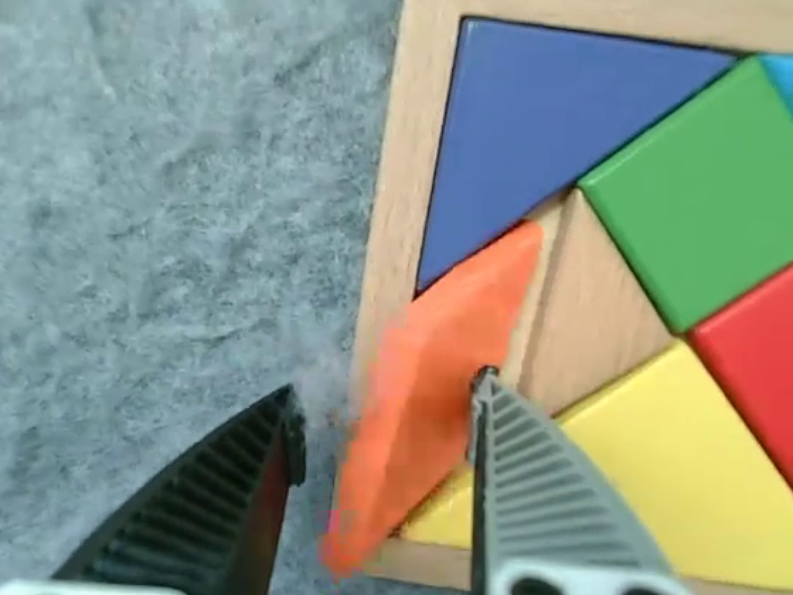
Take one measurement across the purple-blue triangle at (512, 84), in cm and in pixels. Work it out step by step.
Physical size ≈ 3.4 cm
Endpoints: (465, 19), (579, 175)
Size in the image = sqrt((579 - 465)^2 + (175 - 19)^2) = 193 px
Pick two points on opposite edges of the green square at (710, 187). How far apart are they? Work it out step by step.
Physical size ≈ 3.4 cm
Endpoints: (666, 119), (768, 275)
Size in the image = sqrt((768 - 666)^2 + (275 - 119)^2) = 186 px
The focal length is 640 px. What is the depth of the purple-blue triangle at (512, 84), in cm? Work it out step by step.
Distance = focal length * physical size / size in the image = 640 * 3.4 / 193 = 11.3 cm
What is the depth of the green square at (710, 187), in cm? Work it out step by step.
Distance = focal length * physical size / size in the image = 640 * 3.4 / 186 = 11.7 cm
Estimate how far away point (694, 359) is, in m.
0.121
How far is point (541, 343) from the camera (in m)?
0.127
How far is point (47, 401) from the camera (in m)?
0.137
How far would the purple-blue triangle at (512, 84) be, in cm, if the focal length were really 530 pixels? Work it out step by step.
Distance = focal length * physical size / size in the image = 530 * 3.4 / 193 = 9.3 cm
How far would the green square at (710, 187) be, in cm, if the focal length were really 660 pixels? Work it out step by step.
Distance = focal length * physical size / size in the image = 660 * 3.4 / 186 = 12.1 cm
